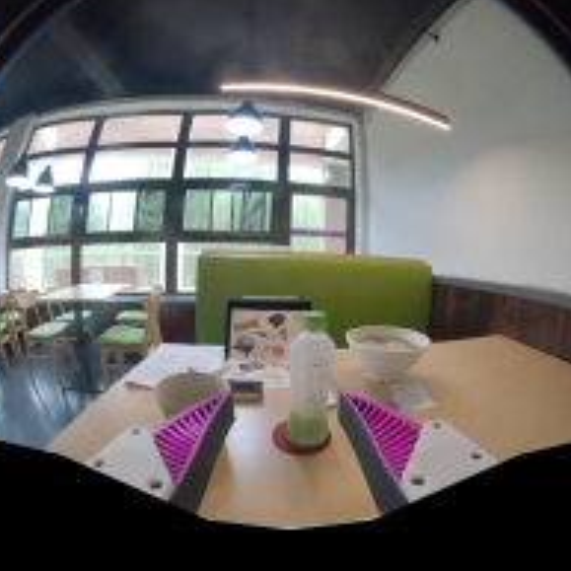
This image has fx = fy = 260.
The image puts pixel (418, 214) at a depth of 1.94 meters.
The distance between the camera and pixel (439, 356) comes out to 0.66 meters.
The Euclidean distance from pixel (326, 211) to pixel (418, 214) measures 1.50 meters.
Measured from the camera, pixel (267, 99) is 2.68 meters away.
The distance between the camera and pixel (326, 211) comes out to 3.27 meters.
